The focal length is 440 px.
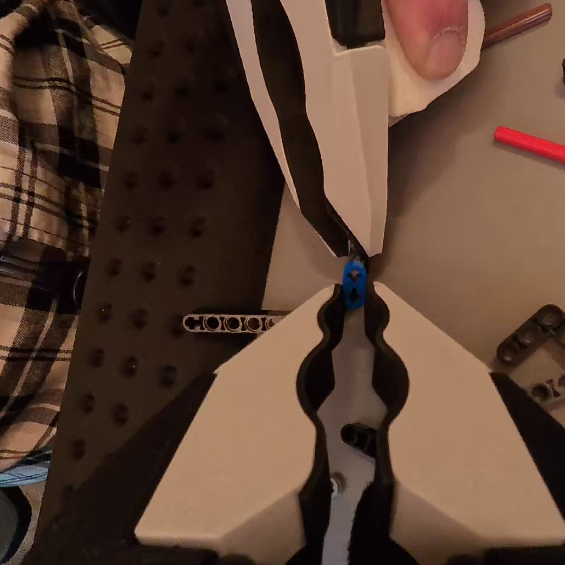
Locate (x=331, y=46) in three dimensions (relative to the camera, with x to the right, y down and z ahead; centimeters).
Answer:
(1.4, -5.8, 11.7)

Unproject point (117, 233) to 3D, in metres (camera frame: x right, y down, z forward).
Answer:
(-0.076, -0.022, 0.231)

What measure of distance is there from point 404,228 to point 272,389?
9.8 centimetres

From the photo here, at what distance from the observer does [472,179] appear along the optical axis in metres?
0.152

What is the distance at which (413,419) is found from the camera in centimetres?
7.8

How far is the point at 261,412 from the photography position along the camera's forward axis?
0.084 meters

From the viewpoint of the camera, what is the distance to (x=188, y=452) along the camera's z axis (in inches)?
3.02

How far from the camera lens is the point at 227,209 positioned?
0.195 metres

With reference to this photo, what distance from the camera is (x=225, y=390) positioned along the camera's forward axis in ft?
0.296

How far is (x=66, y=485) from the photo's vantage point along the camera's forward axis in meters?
0.215

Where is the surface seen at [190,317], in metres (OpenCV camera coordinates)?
(-0.035, 0.015, 0.188)

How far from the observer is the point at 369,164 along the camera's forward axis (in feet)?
0.436

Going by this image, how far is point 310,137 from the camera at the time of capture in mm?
155
